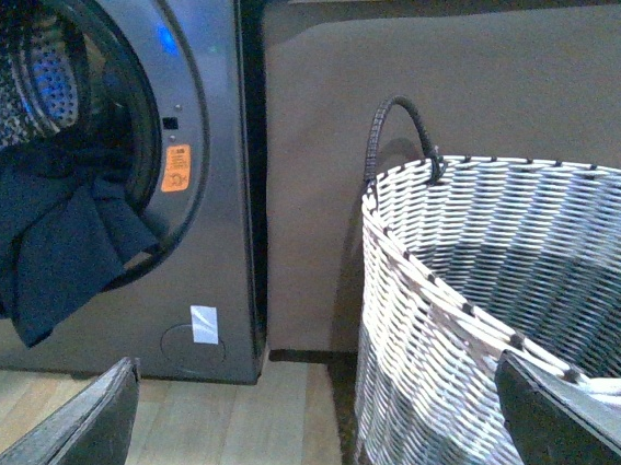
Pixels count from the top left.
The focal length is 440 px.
* **the washing machine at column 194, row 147 axial distance ahead of gripper:** 40.9 cm
* **the washing machine lateral offset from jaws:** 9.4 cm left
